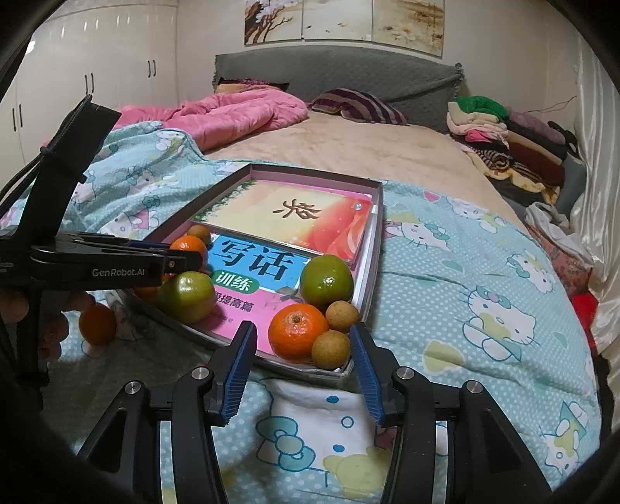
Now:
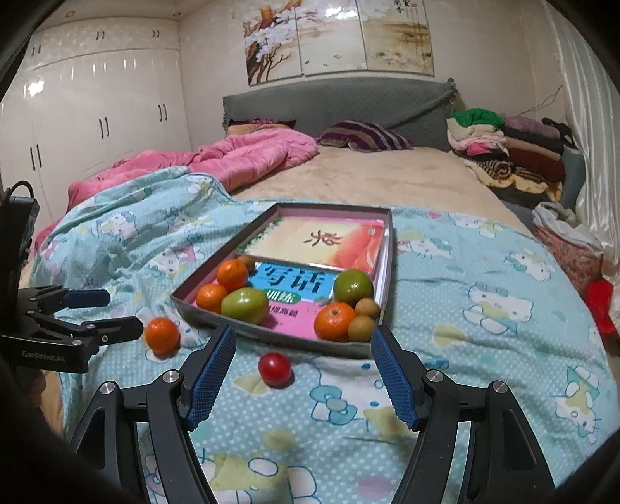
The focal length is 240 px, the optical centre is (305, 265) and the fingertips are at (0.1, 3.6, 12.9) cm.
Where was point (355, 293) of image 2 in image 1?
[328, 292]
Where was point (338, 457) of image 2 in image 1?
out of view
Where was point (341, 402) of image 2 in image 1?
[296, 441]
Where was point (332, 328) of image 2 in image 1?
[291, 342]
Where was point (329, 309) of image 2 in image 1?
[290, 314]
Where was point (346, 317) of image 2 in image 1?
[311, 328]
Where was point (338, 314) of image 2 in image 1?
[300, 323]
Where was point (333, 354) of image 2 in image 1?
[290, 377]
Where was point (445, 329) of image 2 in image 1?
[440, 349]
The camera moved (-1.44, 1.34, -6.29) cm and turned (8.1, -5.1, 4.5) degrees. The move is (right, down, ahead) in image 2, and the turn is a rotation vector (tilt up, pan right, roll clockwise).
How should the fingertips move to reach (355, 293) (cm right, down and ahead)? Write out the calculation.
Match in image 1: (328, 292)
Lens distortion: small
With the camera's turn undone = (328, 292) rotated by (-8.1, 5.1, -4.5) degrees = (354, 325)
Disparity in y = 325 - 293 = 32 px
Pixels from centre = 325 - 265 = 60 px
Depth = (focal length · move down - pixels from centre · move ahead) / disparity = (240 · 1.34 - 60 · (-6.29)) / 32 = (321.6 - (-377.4)) / 32 = 699 / 32 = 21.8 cm
Right of the camera = (x - centre x) · depth / focal length = (355 - 305) · 21.8 / 240 = 4.5 cm
Down from the camera = (y - centre y) · depth / focal length = (293 - 265) · 21.8 / 240 = 2.5 cm
Offset = (right, down, depth) - fingertips = (4.5, 2.5, 21.8) - (0.1, 3.6, 12.9) = (4.4, -1.1, 8.9) cm
Would the fingertips close on that exact spot? no
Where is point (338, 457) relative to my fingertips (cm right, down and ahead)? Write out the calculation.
Match in image 1: out of view, so can't triangulate
Depth by eye ≈ 12.5 cm
Right of the camera ≈ 2.2 cm
Down from the camera ≈ 13.2 cm
Offset = (right, down, depth) - fingertips = (2.2, 13.2, 12.5) - (0.1, 3.6, 12.9) = (2.1, 9.6, -0.4) cm
Would the fingertips close on that exact spot? no
